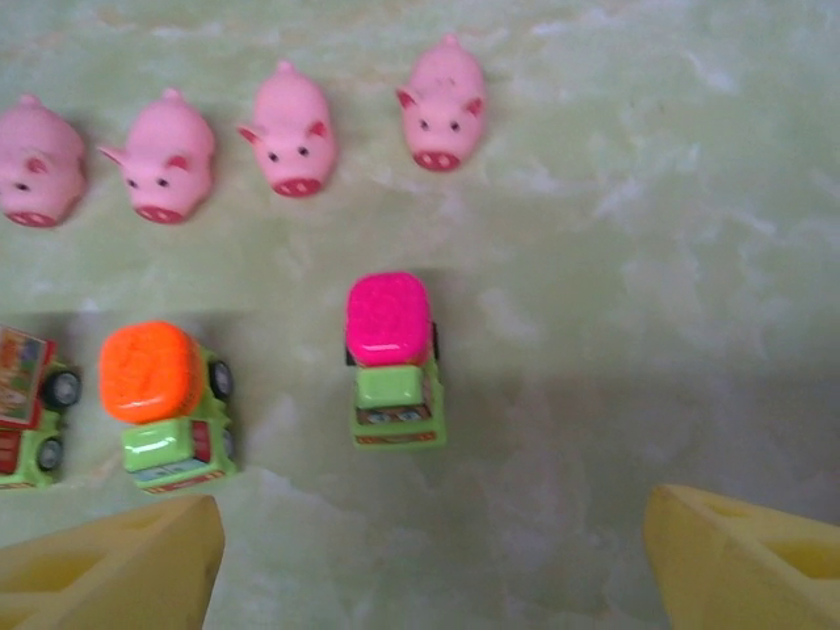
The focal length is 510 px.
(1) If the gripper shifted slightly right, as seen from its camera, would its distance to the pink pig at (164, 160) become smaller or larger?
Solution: larger
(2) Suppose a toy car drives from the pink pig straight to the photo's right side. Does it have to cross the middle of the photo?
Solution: yes
